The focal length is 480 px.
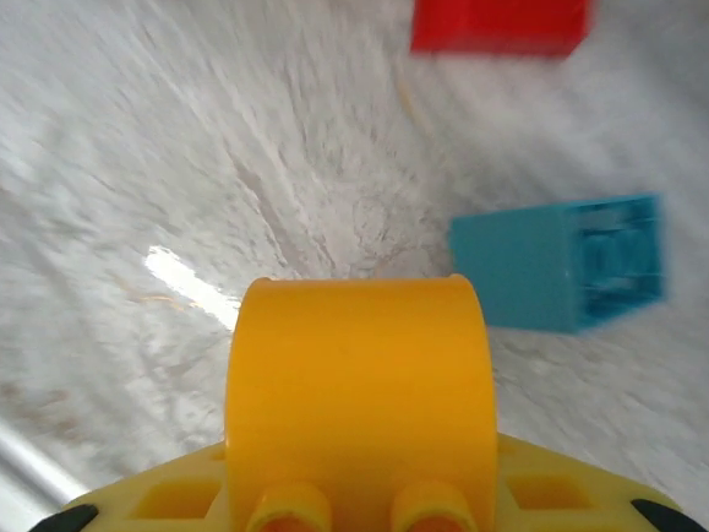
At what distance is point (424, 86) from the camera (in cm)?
14.8

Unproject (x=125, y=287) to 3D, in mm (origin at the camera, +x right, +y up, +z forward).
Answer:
(-81, -8, 169)

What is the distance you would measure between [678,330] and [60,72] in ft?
0.72

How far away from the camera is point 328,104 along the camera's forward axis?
0.501 feet

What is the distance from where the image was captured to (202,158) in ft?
0.53

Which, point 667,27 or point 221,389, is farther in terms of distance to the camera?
point 221,389

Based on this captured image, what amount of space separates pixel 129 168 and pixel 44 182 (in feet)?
0.11

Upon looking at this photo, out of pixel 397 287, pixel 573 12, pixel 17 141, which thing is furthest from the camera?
pixel 17 141

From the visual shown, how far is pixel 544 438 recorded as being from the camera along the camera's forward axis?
0.15 meters

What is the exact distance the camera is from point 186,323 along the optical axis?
166 millimetres

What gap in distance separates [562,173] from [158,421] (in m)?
0.16

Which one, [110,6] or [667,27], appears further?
[110,6]

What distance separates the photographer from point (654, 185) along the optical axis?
141 mm

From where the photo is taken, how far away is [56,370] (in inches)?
6.91

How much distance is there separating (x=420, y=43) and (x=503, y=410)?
0.12m

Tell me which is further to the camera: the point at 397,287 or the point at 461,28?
the point at 461,28

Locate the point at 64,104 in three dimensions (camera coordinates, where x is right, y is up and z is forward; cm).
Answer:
(-10.1, 5.6, 16.6)

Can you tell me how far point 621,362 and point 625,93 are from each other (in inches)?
3.19

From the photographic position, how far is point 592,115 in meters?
0.14

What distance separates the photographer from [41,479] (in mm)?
181

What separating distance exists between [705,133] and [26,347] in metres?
0.24

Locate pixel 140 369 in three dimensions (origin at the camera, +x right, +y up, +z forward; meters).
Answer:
(-0.077, -0.037, 0.171)

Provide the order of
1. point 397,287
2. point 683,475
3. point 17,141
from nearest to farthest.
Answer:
point 397,287 → point 683,475 → point 17,141
